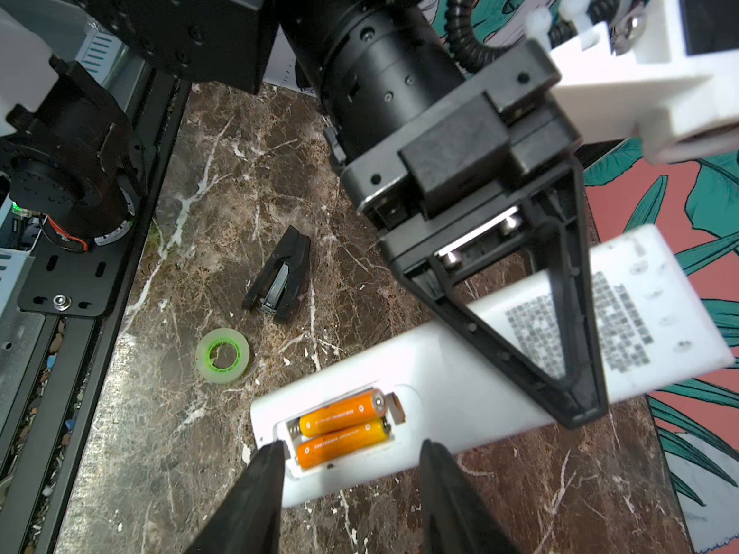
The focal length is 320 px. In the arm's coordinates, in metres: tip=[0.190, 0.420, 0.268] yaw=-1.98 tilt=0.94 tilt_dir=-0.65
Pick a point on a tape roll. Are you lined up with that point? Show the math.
Tape roll: at (225, 339)
Going straight down, the gripper lands at: (309, 455)
Error right in the picture ≈ -0.050 m
Error up in the picture ≈ 0.093 m
Picture right, in the arm's axes = (cos(yaw), sin(yaw)) = (cos(-1.98), sin(-1.98)) = (-0.398, -0.917)
Picture up, in the arm's axes = (-sin(yaw), cos(yaw)) = (0.917, -0.398)
Move = error right × picture right + error up × picture up = -0.050 × (-0.398, -0.917) + 0.093 × (0.917, -0.398) = (0.105, 0.009) m
Target = tip + move = (0.190, 0.420) + (0.105, 0.009) = (0.295, 0.429) m
Length of the move = √(0.105² + 0.009²) = 0.105 m
Lined up (within 0.02 m)? 0.105 ≥ 0.02, so no
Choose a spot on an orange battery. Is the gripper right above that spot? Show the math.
Orange battery: at (338, 444)
Going straight down, the gripper lands at: (309, 455)
Error right in the picture ≈ 0.011 m
Error up in the picture ≈ 0.004 m
Picture right, in the arm's axes = (cos(yaw), sin(yaw)) = (cos(-1.98), sin(-1.98)) = (-0.398, -0.917)
Picture up, in the arm's axes = (-sin(yaw), cos(yaw)) = (0.917, -0.398)
Move = error right × picture right + error up × picture up = 0.011 × (-0.398, -0.917) + 0.004 × (0.917, -0.398) = (-0.001, -0.012) m
Target = tip + move = (0.190, 0.420) + (-0.001, -0.012) = (0.189, 0.408) m
Length of the move = √((-0.001)² + (-0.012)²) = 0.012 m
Lined up (within 0.02 m)? 0.012 < 0.02, so yes
